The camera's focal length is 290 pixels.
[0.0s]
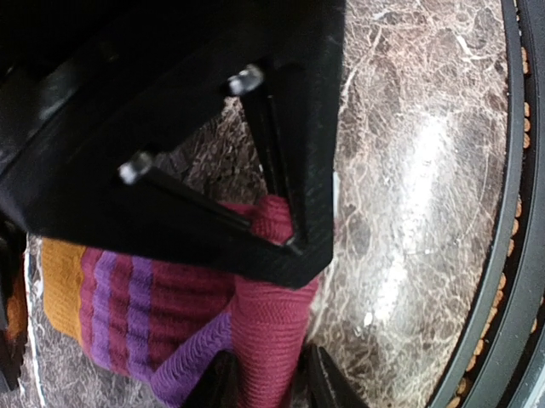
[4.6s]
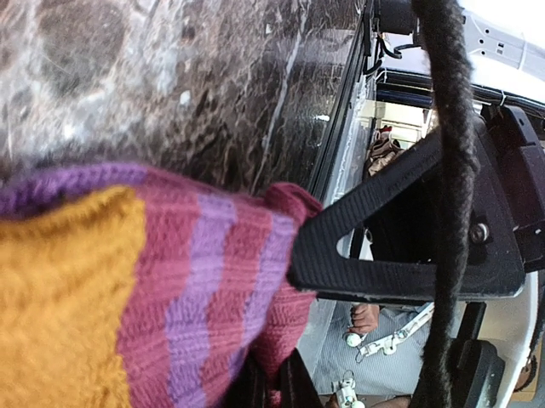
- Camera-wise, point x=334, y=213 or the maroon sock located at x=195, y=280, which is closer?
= maroon sock located at x=195, y=280
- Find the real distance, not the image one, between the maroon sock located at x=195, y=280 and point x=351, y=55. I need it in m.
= 0.269
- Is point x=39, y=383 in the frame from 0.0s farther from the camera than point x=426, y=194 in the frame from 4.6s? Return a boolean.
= True
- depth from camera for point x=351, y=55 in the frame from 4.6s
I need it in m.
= 0.247
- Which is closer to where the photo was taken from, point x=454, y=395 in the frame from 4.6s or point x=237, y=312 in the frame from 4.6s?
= point x=237, y=312 in the frame from 4.6s
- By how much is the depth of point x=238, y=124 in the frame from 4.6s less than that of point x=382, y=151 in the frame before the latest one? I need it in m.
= 0.028
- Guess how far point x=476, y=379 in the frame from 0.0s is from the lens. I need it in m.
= 0.088
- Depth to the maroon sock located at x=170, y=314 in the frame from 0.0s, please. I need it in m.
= 0.101
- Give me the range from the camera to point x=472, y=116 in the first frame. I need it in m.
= 0.100
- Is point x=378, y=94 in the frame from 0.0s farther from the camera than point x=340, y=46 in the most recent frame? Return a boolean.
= False
